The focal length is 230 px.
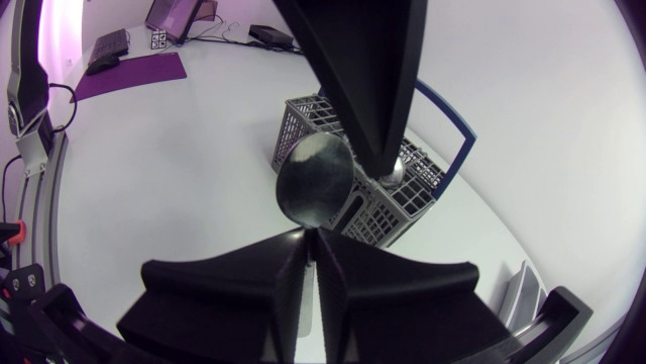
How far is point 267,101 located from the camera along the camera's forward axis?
0.526 meters

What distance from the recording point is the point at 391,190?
0.758 ft

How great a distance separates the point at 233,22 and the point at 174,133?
1228 millimetres

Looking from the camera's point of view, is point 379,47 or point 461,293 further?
point 379,47

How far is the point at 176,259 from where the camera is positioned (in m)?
0.213

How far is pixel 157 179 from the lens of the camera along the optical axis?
0.907ft

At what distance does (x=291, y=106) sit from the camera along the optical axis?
0.290 m

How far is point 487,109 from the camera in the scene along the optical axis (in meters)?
0.490

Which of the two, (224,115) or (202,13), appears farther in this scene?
(202,13)

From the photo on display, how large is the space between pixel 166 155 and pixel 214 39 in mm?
755

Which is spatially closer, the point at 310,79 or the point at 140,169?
the point at 140,169

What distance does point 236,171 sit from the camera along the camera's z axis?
340mm

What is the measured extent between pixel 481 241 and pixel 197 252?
554 millimetres

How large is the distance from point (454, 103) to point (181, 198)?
700 millimetres

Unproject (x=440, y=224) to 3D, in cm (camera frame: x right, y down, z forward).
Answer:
(25.4, 10.9, 40.2)

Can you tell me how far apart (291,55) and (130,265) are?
930 mm

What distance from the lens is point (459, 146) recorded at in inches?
23.05

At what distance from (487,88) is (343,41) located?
25.46 inches

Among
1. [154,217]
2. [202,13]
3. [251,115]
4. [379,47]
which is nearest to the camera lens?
[379,47]

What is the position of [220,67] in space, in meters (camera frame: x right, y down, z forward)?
(-0.283, -0.313, 0.607)

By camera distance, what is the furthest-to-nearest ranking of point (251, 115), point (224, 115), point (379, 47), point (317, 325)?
point (251, 115) > point (224, 115) > point (317, 325) > point (379, 47)

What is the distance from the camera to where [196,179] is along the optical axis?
30.3cm

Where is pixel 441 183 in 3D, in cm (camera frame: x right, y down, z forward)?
(14.5, 1.5, 23.3)
